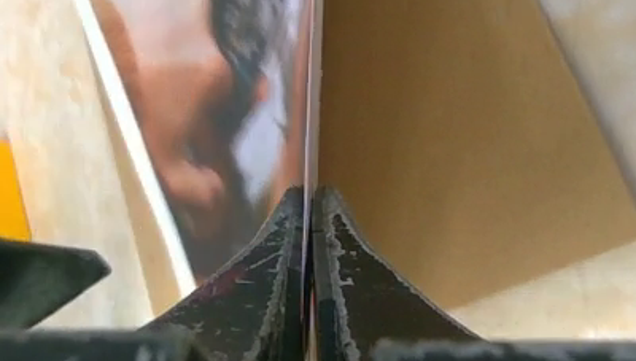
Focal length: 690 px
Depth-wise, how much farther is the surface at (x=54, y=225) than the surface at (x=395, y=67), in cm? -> The surface at (x=54, y=225) is farther by 27.0 centimetres.
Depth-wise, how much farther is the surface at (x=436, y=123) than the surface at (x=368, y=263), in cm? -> The surface at (x=436, y=123) is farther by 14.9 centimetres.
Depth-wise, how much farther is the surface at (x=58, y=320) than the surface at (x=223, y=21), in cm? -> The surface at (x=58, y=320) is farther by 19.7 centimetres.
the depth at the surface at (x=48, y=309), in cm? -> It's 30.2 centimetres away.
